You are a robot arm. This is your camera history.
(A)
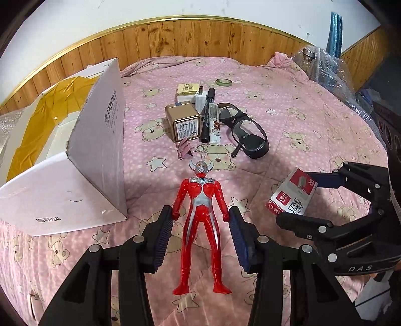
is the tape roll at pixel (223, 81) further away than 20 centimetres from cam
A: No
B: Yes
B

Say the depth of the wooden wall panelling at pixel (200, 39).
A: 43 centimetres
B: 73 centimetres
A

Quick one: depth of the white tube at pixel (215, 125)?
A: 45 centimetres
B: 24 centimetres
B

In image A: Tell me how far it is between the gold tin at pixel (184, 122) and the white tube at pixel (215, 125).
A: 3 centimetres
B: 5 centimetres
B

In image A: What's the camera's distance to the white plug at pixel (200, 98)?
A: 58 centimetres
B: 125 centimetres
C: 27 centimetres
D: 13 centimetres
C

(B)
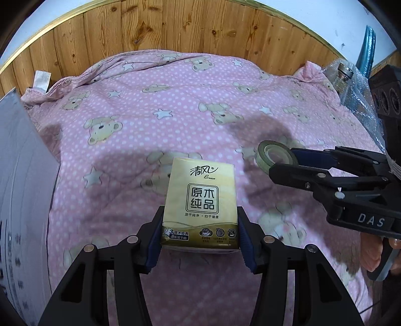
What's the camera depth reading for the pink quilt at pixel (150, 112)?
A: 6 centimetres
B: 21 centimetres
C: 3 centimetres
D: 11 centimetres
B

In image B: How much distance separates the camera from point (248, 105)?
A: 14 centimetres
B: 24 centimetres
B

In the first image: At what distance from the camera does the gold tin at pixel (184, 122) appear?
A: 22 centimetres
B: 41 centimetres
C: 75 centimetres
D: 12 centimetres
A

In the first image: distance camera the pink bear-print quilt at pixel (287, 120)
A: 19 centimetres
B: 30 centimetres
B

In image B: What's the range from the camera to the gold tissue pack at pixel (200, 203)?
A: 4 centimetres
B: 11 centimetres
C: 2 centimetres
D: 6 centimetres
B

